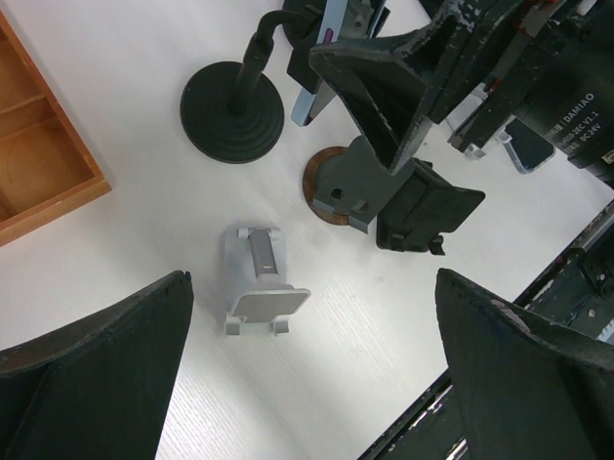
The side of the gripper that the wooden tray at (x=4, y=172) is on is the left.
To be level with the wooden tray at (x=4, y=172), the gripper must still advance 20.4 cm.
